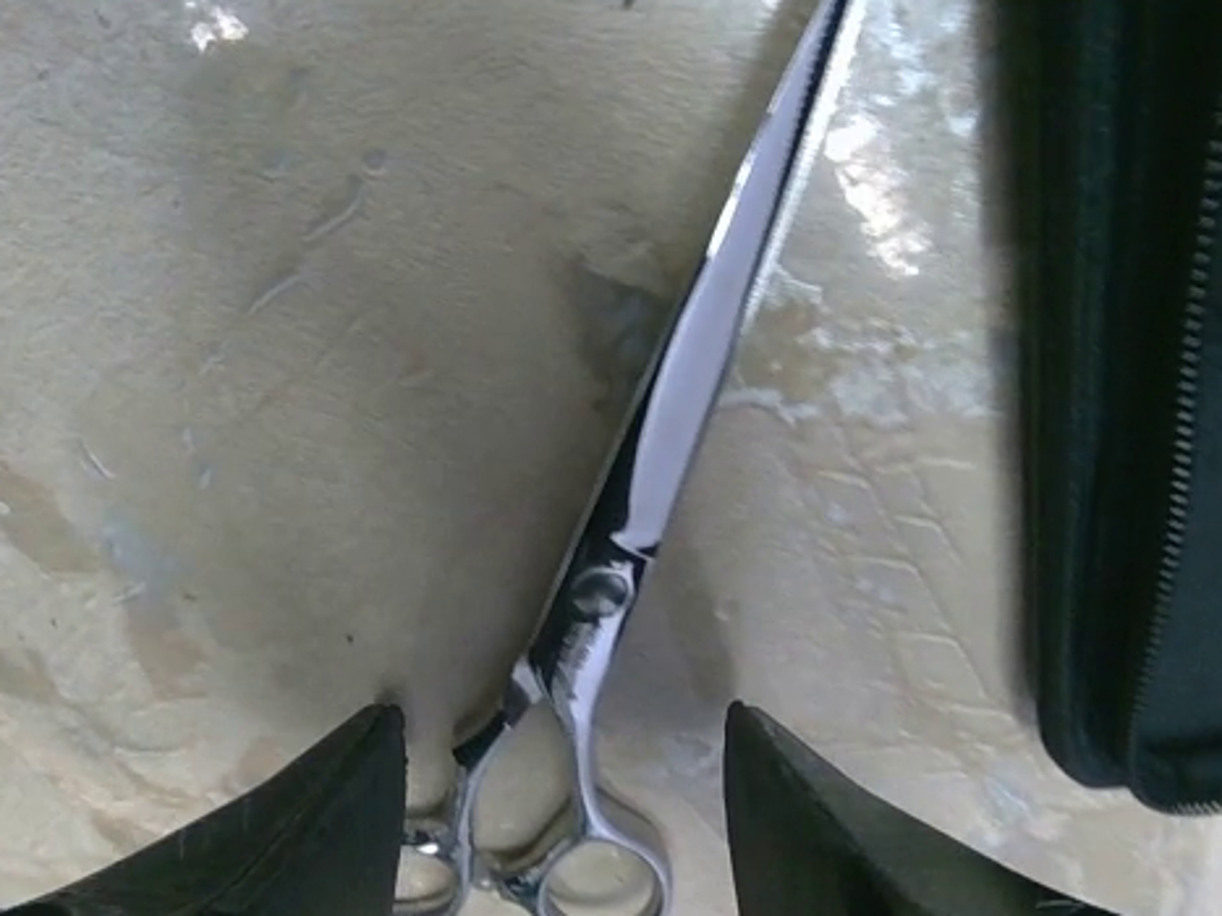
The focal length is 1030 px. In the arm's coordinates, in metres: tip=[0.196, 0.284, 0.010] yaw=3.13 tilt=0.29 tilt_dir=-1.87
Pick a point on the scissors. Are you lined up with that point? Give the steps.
Scissors: pixel (561, 673)
Spot straight below the gripper: (562, 720)
Error right in the picture ≈ 0.000 m
Error up in the picture ≈ 0.009 m
Picture right, in the arm's axes = (cos(yaw), sin(yaw)) = (cos(3.13), sin(3.13)) = (-1.000, 0.012)
Picture up, in the arm's axes = (-sin(yaw), cos(yaw)) = (-0.012, -1.000)
Move = error right × picture right + error up × picture up = 0.000 × (-1.000, 0.012) + 0.009 × (-0.012, -1.000) = (0.000, -0.009) m
Target = tip + move = (0.196, 0.284) + (0.000, -0.009) = (0.196, 0.275) m
Distance to move = √(0.000² + (-0.009)²) = 0.009 m
Lined up (within 0.02 m)? 0.009 < 0.02, so yes
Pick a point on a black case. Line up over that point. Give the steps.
Black case: pixel (1207, 155)
Spot straight below the gripper: (562, 720)
Error right in the picture ≈ 0.055 m
Error up in the picture ≈ 0.081 m
Picture right, in the arm's axes = (cos(yaw), sin(yaw)) = (cos(3.13), sin(3.13)) = (-1.000, 0.012)
Picture up, in the arm's axes = (-sin(yaw), cos(yaw)) = (-0.012, -1.000)
Move = error right × picture right + error up × picture up = 0.055 × (-1.000, 0.012) + 0.081 × (-0.012, -1.000) = (-0.056, -0.080) m
Target = tip + move = (0.196, 0.284) + (-0.056, -0.080) = (0.140, 0.204) m
Distance to move = √((-0.056)² + (-0.080)²) = 0.098 m
Lined up already (within 0.02 m)? 0.098 ≥ 0.02, so no
